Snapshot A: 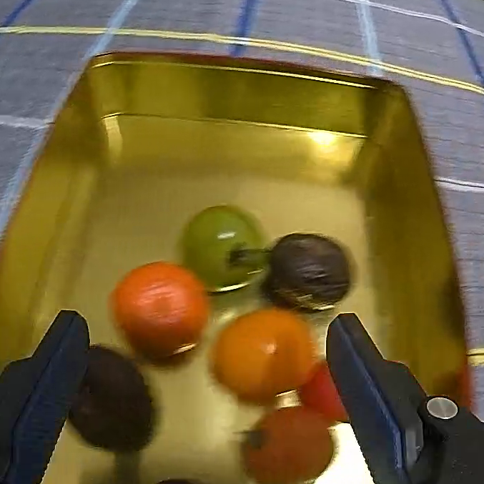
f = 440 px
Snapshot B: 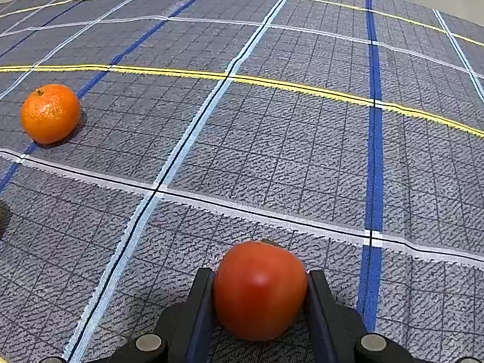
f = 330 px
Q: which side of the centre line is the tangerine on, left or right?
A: Left.
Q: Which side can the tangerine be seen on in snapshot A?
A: Left.
